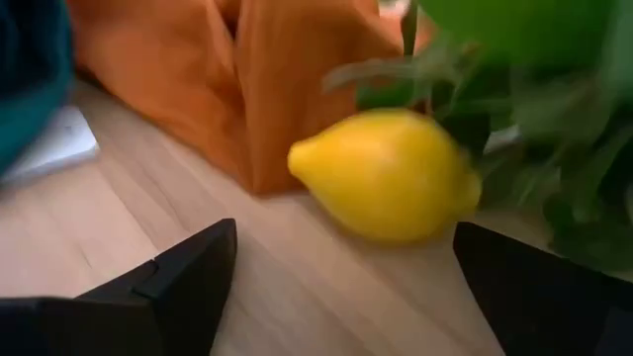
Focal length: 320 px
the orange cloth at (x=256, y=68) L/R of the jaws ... Left.
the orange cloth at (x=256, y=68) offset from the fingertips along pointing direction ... 2.5 centimetres.
